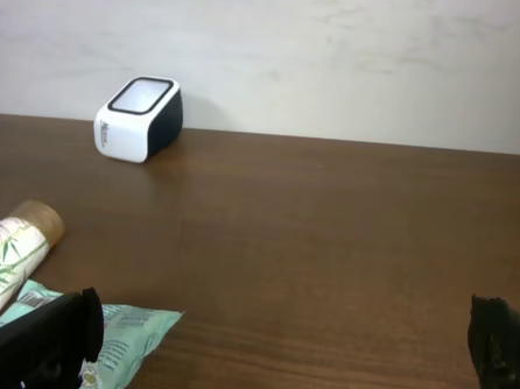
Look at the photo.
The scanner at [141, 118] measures 12 centimetres across.
